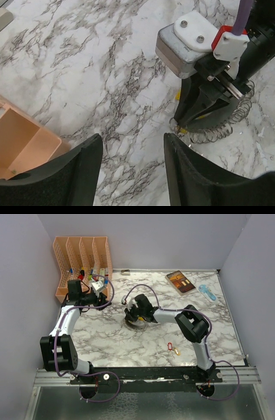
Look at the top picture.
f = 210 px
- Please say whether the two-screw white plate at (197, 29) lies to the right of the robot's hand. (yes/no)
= Yes
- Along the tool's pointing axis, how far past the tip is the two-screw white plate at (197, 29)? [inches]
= 2.8
